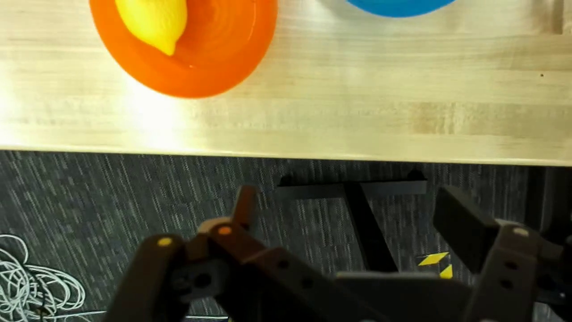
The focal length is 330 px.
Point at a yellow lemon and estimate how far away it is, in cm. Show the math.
Location: (154, 22)
Edge pixels: (127, 27), (184, 27)
Size in the image = 184 - 127 = 57 px
Actual size ≈ 3.6 cm
Depth = focal length * actual size / size in the image = 330 * 3.6 / 57 = 20.8 cm
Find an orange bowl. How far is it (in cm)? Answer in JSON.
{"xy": [223, 66], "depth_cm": 24.1}
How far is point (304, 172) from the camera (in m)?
1.383
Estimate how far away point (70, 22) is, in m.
0.257
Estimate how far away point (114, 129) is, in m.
0.282
